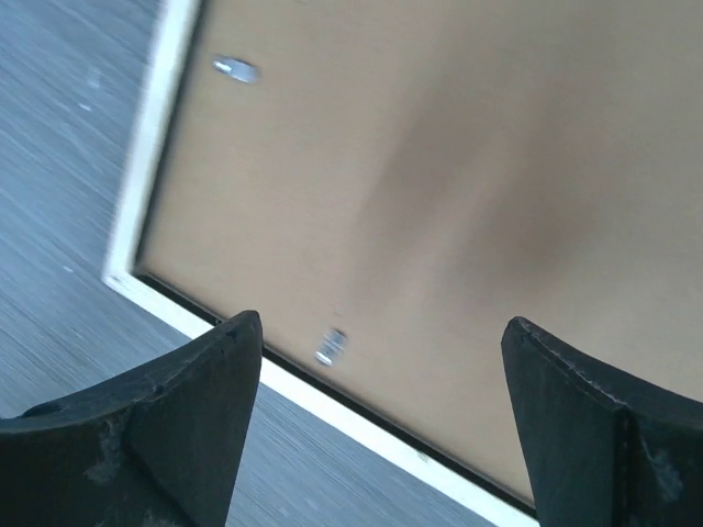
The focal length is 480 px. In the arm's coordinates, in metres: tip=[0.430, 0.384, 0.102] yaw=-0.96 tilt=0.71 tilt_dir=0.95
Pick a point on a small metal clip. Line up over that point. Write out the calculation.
Small metal clip: pixel (236, 68)
Going straight down, the gripper lands at: (428, 276)
Gap right in the image ≈ -0.093 m
Gap up in the image ≈ 0.096 m
Image right, in the arm's axes = (cos(yaw), sin(yaw)) = (cos(-0.96), sin(-0.96)) = (0.574, -0.819)
Image up, in the arm's axes = (-sin(yaw), cos(yaw)) = (0.819, 0.574)
Move = gap right × image right + gap up × image up = -0.093 × (0.574, -0.819) + 0.096 × (0.819, 0.574) = (0.025, 0.131) m
Target = tip + move = (0.430, 0.384) + (0.025, 0.131) = (0.455, 0.515) m
Distance to move = √(0.025² + 0.131²) = 0.133 m
Already lined up (within 0.02 m)? 0.133 ≥ 0.02, so no
